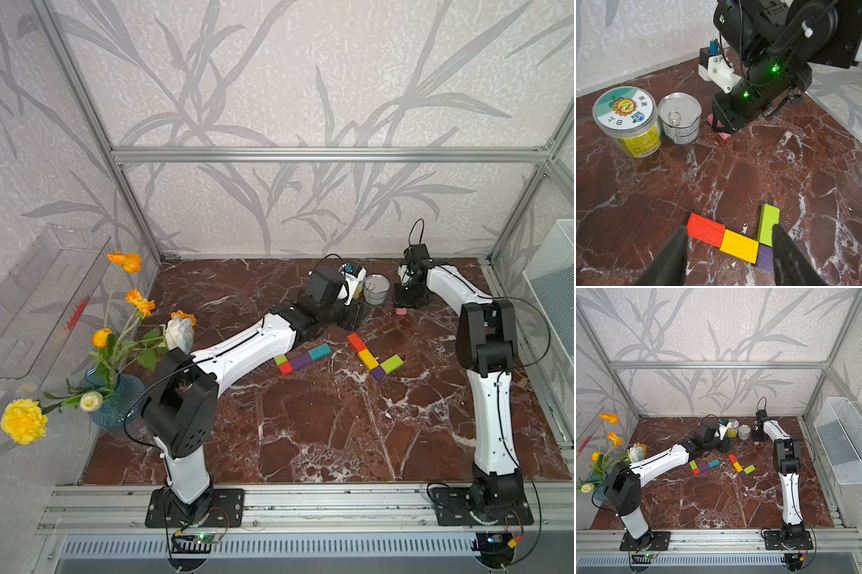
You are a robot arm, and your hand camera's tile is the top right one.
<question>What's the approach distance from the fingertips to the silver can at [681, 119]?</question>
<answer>Approx. 20.9 cm</answer>
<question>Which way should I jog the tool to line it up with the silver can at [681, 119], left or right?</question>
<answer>Left</answer>
